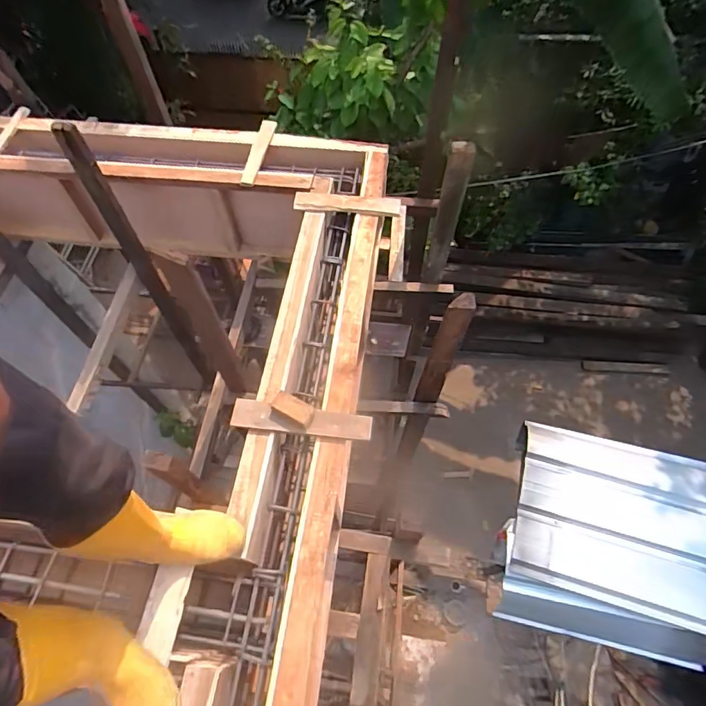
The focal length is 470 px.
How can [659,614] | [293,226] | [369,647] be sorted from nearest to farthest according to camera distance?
[369,647], [293,226], [659,614]

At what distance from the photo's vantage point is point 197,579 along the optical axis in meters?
1.067

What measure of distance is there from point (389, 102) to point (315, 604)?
2.011 metres

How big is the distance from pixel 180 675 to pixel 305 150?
5.054 ft

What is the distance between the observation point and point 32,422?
1.664ft

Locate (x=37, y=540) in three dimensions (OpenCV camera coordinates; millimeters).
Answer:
(-778, 459, 1148)

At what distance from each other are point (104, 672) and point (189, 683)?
6.73 inches

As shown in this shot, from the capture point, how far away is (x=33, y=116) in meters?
1.724

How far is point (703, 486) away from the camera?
2363 mm

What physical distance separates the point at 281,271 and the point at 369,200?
534mm

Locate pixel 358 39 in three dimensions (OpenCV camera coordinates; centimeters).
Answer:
(2.2, -139.0, 202.9)

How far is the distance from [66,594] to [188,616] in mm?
273

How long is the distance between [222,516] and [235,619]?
0.214 m

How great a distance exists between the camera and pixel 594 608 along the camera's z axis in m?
2.218

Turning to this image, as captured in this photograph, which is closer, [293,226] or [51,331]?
[293,226]

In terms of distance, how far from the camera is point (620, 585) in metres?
2.207

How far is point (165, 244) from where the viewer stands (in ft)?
6.041

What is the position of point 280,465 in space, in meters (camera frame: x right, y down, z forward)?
(-0.178, 0.272, 1.150)

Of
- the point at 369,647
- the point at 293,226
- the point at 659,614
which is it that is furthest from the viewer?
the point at 659,614

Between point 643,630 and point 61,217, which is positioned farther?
point 643,630

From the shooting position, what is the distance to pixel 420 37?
2.063 meters

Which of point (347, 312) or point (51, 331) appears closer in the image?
point (347, 312)

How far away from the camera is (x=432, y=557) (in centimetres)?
137.0
